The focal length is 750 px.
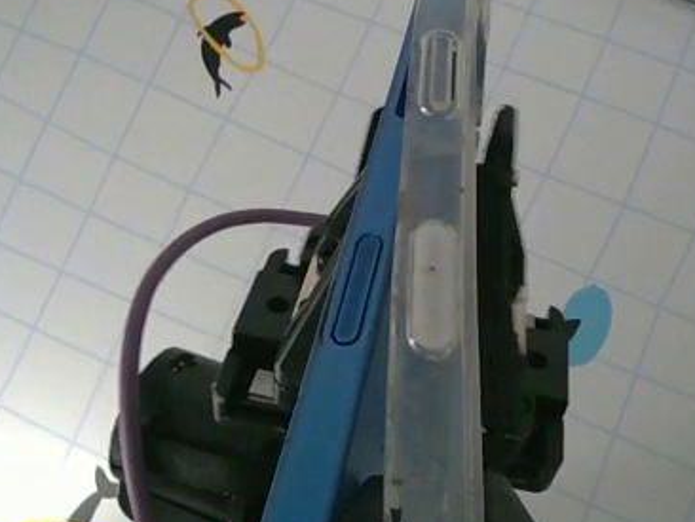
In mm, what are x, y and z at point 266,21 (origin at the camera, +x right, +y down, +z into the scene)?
(-86, -259, 809)

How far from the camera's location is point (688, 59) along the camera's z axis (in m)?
0.747

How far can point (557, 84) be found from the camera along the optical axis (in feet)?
2.498

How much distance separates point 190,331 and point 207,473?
1.634ft

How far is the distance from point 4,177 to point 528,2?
58.9 centimetres

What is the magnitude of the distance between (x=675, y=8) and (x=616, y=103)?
0.125 m

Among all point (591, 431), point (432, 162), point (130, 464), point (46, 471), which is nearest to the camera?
point (432, 162)

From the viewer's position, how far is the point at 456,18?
4.36 inches

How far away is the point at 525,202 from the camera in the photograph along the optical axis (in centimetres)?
75.0

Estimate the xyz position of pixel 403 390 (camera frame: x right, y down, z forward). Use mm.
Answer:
(6, 14, 81)

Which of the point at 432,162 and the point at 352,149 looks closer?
the point at 432,162

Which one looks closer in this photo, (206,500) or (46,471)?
(206,500)

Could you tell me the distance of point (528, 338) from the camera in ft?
0.775

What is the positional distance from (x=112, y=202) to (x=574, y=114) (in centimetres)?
49.2

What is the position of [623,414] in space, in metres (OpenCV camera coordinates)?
(0.271, 0.151, 0.710)

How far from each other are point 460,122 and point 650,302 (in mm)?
687

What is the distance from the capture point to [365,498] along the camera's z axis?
8.5 cm

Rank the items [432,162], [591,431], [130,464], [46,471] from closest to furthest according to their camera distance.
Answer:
[432,162] → [130,464] → [591,431] → [46,471]

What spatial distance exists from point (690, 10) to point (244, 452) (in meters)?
0.707

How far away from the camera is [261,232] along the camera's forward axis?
76.9 cm

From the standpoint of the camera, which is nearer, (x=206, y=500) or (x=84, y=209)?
(x=206, y=500)

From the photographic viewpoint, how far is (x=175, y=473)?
28.0 centimetres

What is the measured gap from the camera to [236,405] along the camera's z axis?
0.709 ft
